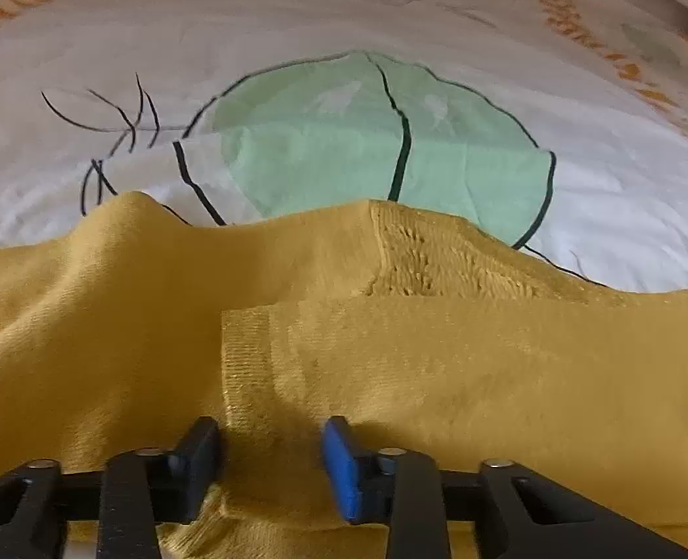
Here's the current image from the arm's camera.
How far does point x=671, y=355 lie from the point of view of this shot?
It's 19 cm away.

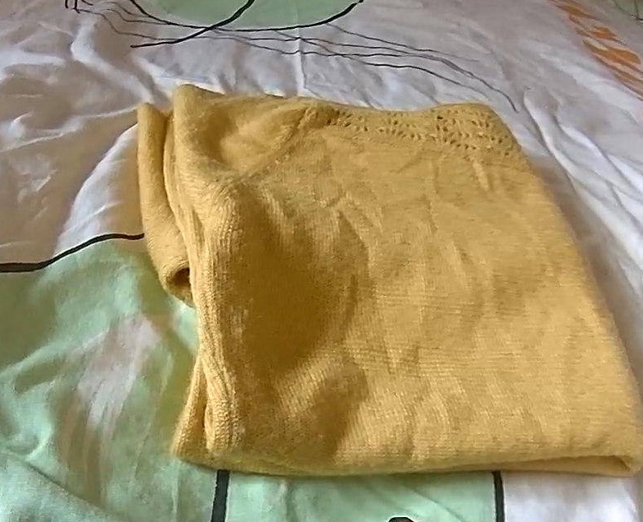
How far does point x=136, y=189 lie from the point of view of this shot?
It's 28 cm away.

